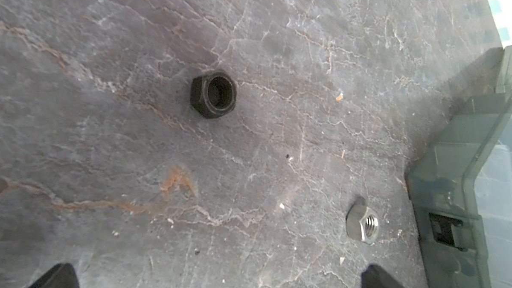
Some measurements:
Is a left pan the correct fix for the silver nut at 364,222 being off-centre?
no

Which side of centre, left or right, is the only one the silver nut at 364,222 is present in?
right

If the robot must leave behind whichever item appears nearer the top of the photo, which of the black nut at 213,95 or the silver nut at 364,222 does it take?
the silver nut

